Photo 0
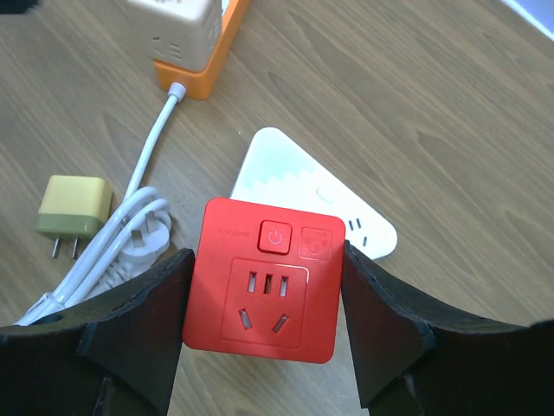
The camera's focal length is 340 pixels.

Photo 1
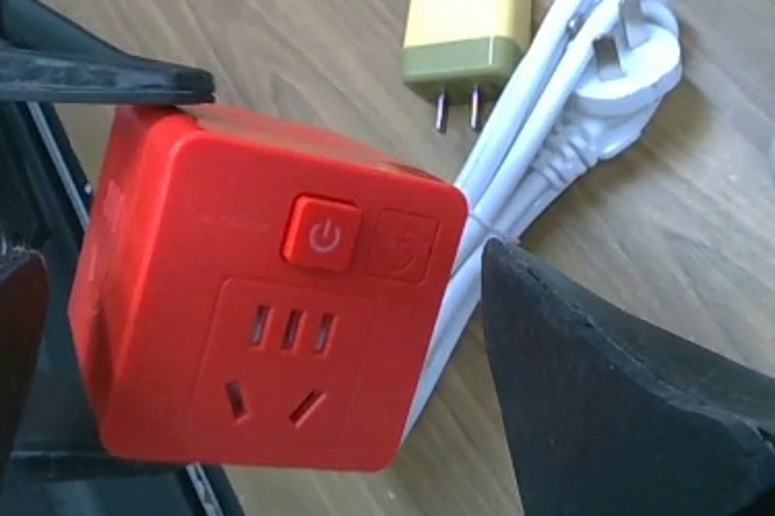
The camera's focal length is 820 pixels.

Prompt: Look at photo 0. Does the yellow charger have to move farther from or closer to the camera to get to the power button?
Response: closer

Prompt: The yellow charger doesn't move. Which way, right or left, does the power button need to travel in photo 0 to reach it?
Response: left

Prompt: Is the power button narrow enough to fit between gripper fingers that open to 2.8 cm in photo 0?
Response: yes

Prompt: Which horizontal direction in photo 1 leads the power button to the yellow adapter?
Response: right

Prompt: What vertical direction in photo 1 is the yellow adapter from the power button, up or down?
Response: up

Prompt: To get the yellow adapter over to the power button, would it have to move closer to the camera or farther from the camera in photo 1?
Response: closer

